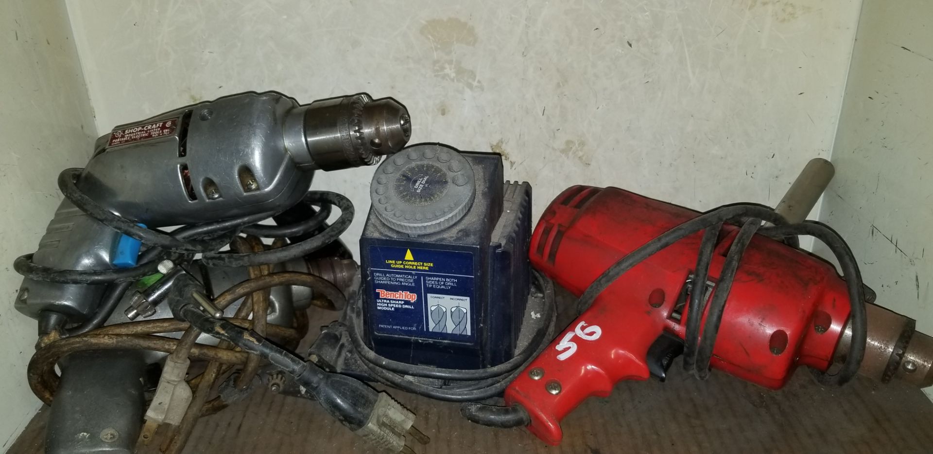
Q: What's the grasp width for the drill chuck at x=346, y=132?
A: 45 mm.
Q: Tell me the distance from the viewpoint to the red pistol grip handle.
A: 522 mm.
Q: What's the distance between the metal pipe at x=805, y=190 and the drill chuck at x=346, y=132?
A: 346 mm.
